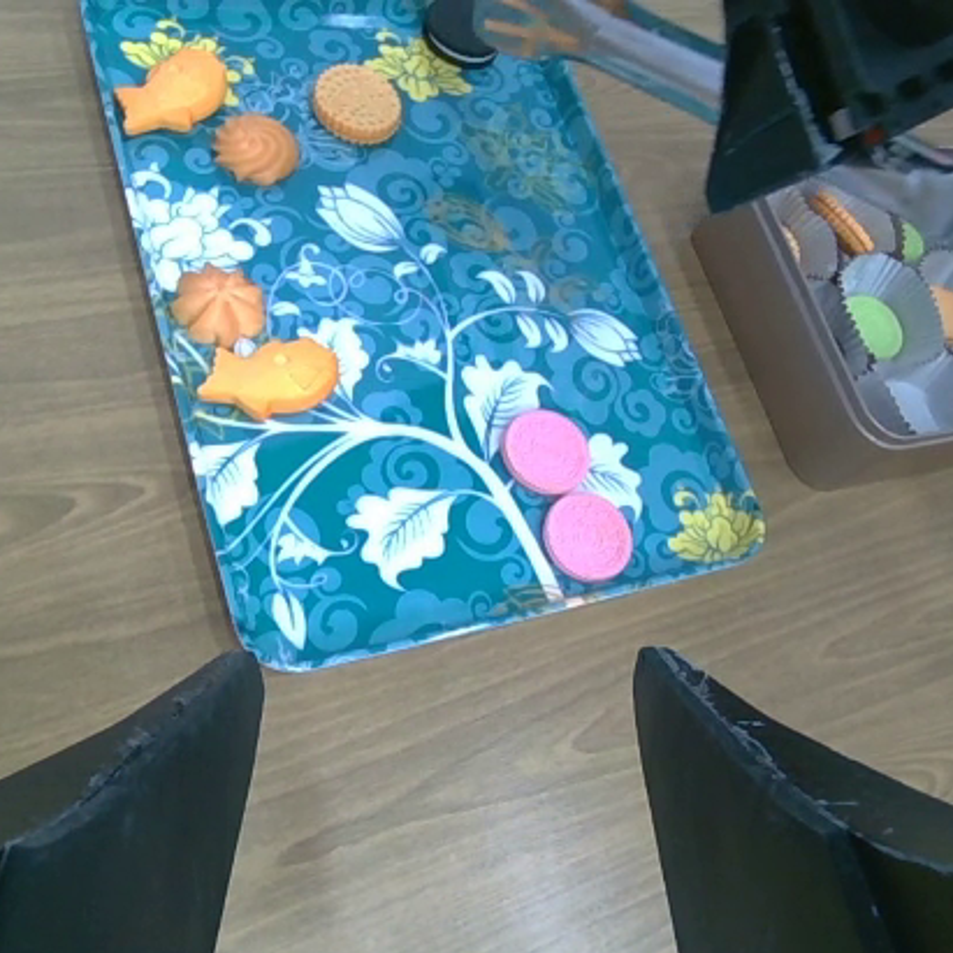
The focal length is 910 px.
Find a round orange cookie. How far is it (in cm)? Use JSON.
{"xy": [358, 105], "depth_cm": 46.7}
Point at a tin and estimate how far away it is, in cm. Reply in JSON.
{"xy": [935, 444], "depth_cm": 45.7}
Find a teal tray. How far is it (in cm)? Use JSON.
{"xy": [404, 583], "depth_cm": 39.4}
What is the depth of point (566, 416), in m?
0.451
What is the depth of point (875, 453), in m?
0.449
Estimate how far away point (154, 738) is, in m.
0.103
